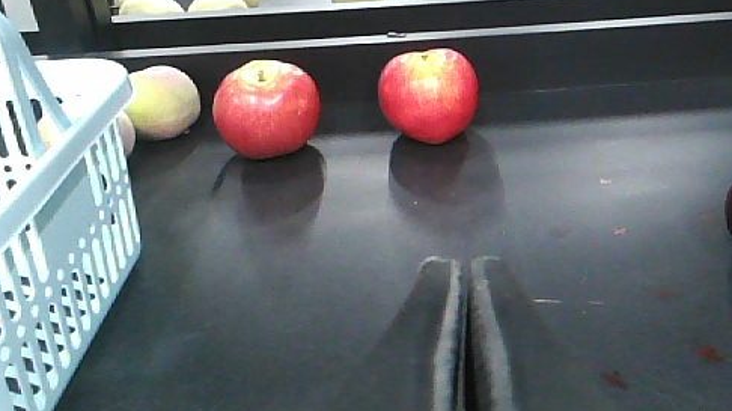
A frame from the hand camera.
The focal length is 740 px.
the basket handle horizontal side vs hand ... Left.
the basket handle ahead of fingertips along the gripper's pointing direction ... 29 cm.
